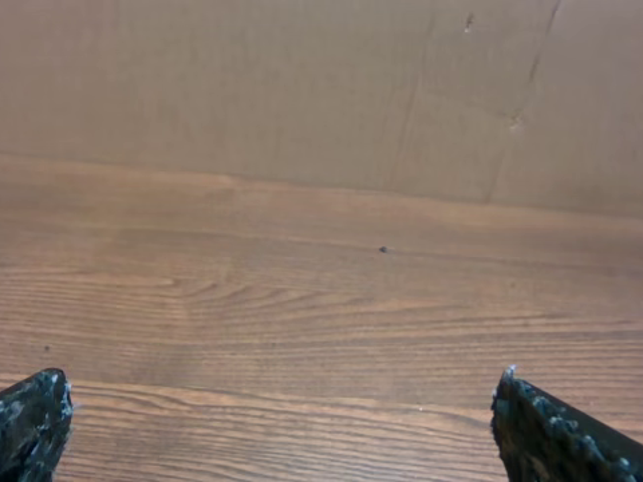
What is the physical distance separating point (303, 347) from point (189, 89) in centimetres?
38.8

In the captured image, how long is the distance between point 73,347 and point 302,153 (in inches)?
15.53

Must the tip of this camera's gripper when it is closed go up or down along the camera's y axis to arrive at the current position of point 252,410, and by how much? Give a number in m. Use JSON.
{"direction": "down", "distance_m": 0.077}

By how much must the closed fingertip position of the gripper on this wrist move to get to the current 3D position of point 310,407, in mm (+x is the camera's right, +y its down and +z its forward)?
(0, 78, 198)

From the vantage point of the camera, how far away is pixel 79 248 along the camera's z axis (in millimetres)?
407

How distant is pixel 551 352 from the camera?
380 mm

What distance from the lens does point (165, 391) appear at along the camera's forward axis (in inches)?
11.18

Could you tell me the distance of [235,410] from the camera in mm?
281

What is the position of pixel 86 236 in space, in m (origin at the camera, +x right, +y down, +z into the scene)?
(-0.240, -0.005, 0.427)

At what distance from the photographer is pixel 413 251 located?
0.499 meters

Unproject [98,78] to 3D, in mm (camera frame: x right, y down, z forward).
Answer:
(-289, -211, 541)

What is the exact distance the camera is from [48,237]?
1.362ft

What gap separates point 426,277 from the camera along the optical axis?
0.453m

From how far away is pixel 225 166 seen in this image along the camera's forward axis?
60.8 cm

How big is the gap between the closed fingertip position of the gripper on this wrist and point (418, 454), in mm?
217

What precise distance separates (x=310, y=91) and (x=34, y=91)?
363 mm

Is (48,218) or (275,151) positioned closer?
(48,218)

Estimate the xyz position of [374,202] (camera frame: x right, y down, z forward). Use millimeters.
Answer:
(70, -52, 600)

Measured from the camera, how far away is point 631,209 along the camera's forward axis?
0.680 meters

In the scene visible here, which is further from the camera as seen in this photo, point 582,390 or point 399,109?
point 399,109

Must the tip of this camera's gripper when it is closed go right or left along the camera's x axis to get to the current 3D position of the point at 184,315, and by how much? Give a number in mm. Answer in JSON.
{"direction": "left", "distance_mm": 105}

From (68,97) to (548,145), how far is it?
653 millimetres

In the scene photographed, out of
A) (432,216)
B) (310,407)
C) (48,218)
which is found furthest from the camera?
(432,216)

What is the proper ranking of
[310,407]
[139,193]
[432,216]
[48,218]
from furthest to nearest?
[432,216], [139,193], [48,218], [310,407]

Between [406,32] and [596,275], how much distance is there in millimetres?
361

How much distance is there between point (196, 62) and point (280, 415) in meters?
0.448

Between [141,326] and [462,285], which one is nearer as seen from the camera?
[141,326]
